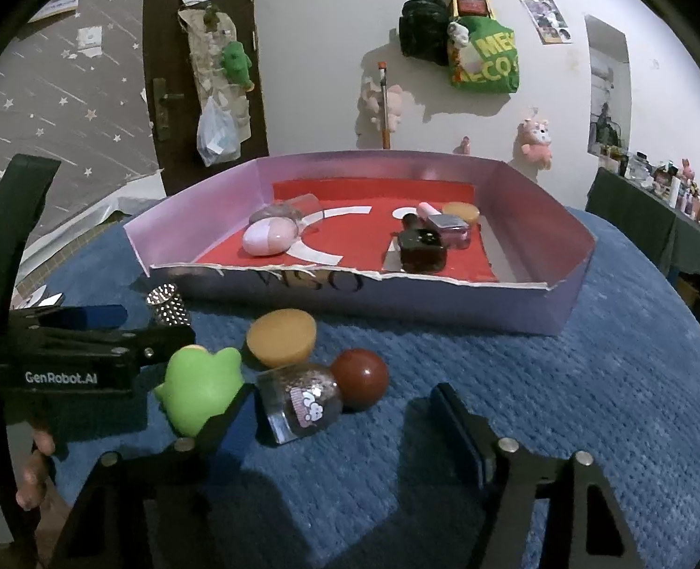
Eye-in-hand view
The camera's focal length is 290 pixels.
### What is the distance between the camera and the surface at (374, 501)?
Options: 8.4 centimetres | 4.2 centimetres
8.4 centimetres

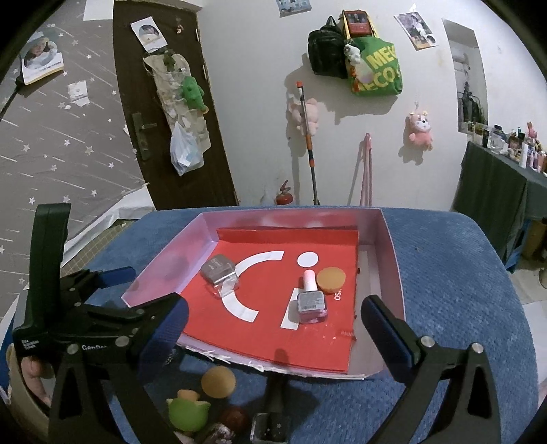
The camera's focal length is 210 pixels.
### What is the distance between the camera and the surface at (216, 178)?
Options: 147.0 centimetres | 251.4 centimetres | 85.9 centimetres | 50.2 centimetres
147.0 centimetres

